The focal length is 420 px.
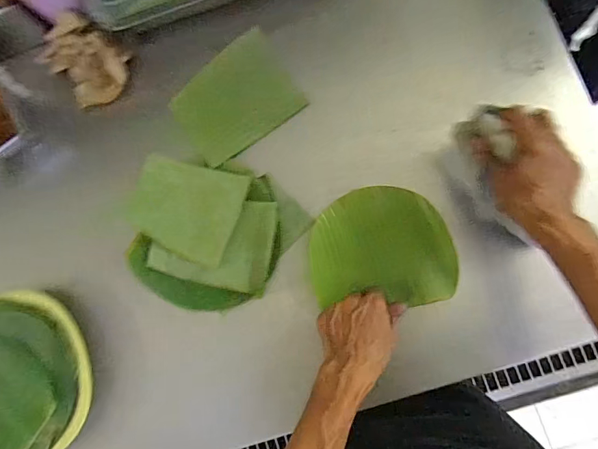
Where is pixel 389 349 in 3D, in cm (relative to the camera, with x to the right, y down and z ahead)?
(10.2, 14.0, 47.2)

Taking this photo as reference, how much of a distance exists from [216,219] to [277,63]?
0.807 ft

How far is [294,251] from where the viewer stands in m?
0.575

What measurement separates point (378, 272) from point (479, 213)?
16.3 centimetres

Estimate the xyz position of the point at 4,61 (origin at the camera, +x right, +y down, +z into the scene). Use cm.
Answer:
(-47.9, -26.4, 68.4)

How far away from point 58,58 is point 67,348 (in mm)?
417

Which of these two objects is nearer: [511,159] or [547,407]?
[511,159]

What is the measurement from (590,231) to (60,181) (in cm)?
69.2

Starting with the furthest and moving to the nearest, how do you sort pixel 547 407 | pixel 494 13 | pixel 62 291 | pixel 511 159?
pixel 547 407 > pixel 62 291 > pixel 494 13 > pixel 511 159

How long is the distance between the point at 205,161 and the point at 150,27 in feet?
0.654

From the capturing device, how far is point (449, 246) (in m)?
0.538

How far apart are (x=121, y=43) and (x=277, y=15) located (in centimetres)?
22.4

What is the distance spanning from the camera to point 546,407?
145.2cm

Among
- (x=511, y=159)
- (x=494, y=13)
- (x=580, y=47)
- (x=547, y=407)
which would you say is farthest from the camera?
(x=547, y=407)

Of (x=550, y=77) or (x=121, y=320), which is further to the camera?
(x=121, y=320)

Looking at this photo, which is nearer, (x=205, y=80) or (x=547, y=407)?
(x=205, y=80)

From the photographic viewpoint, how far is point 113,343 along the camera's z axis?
0.643 meters

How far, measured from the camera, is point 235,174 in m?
0.584

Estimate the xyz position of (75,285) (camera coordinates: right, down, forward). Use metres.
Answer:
(-0.334, 0.091, 0.628)

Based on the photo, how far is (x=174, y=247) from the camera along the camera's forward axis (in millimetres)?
582

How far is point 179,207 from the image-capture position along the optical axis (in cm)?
58.5

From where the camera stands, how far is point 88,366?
582 millimetres

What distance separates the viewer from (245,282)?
566 mm
